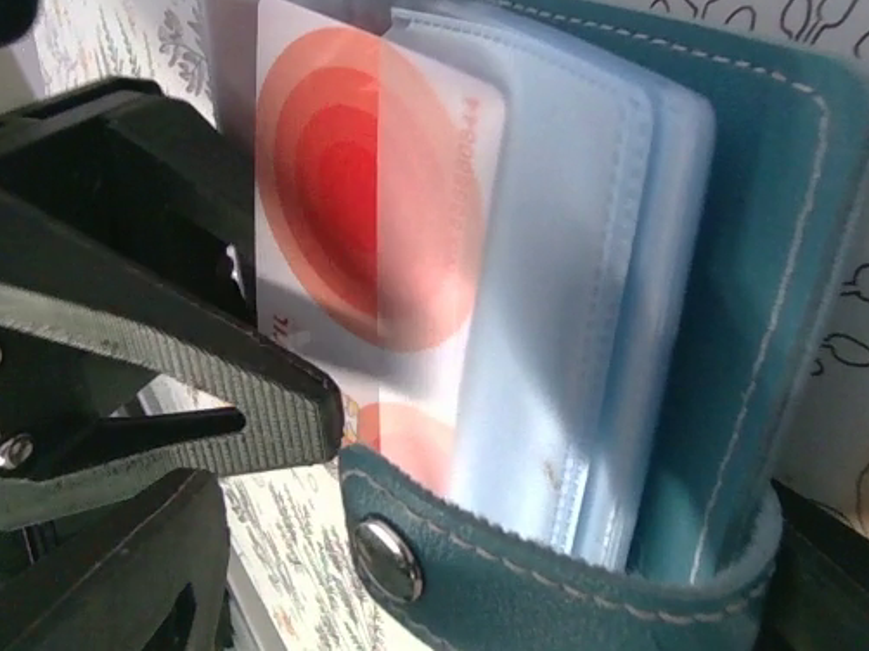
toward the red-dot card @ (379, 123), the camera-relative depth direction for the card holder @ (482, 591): farther
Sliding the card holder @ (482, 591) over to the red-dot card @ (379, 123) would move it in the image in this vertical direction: up.
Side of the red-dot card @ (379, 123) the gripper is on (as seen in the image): right
